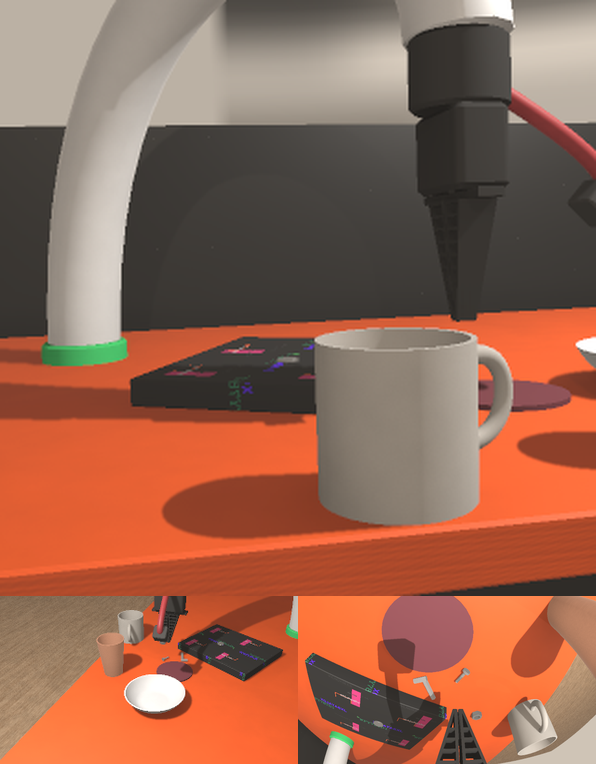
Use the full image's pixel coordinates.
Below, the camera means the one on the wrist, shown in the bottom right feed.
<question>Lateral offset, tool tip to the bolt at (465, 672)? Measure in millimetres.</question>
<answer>right by 12</answer>
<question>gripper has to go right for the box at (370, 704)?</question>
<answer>No</answer>
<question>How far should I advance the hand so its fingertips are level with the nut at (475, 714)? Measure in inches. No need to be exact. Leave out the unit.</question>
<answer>2</answer>
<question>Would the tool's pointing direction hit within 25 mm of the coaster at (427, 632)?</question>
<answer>No</answer>
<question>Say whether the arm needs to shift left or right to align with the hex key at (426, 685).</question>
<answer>left</answer>
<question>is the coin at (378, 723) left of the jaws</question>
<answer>Yes</answer>
